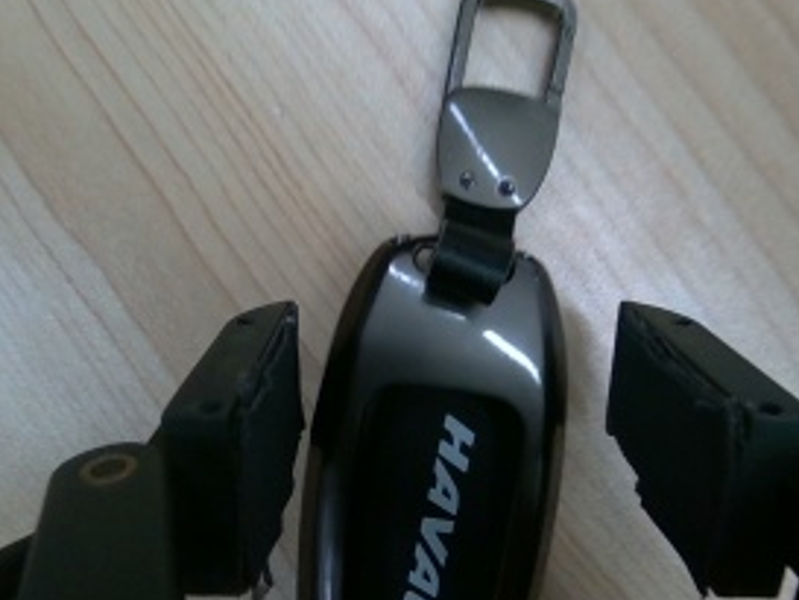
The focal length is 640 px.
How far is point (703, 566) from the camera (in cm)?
7.3
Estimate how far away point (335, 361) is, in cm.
8.8
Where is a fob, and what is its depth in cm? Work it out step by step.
Pixel: (437, 437)
Endpoints: (345, 315), (560, 332)
Size in the image = √((560 - 345)² + (332 - 315)²) = 216 px
Real size ≈ 3.0 cm
Depth = focal length · real size / size in the image = 640 · 3.0 / 216 = 8.9 cm
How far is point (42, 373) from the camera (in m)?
0.120
